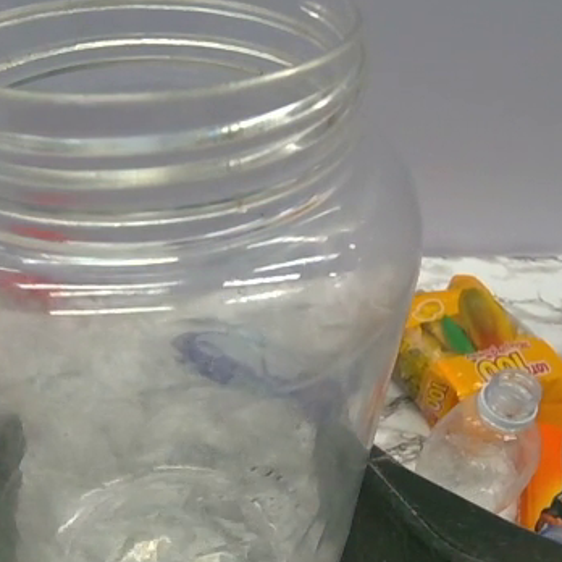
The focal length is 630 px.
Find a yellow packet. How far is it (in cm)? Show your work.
Position in the image: (462, 338)
Opposite edges: (398, 347), (557, 353)
Size in the image = √((557 − 398)² + (353 − 347)²) = 159 px
Actual size ≈ 14.0 cm
Distance from the camera = focal length × actual size ÷ size in the image = 630 × 14.0 ÷ 159 = 55.5 cm
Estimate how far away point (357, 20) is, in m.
0.578
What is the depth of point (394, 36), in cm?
60.4
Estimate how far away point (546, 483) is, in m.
0.522
